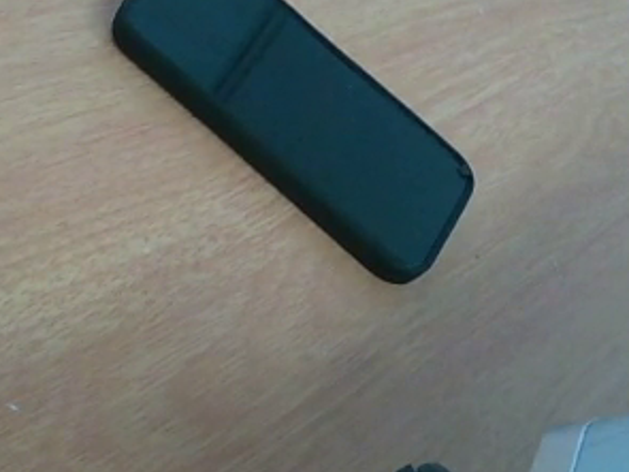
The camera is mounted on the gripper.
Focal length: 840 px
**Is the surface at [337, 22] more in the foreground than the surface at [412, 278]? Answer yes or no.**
No.

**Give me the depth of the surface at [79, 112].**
11.2 inches.

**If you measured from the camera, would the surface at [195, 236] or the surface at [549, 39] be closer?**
The surface at [195, 236].

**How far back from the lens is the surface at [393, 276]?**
12.6 inches.

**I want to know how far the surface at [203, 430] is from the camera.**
9.9 inches.

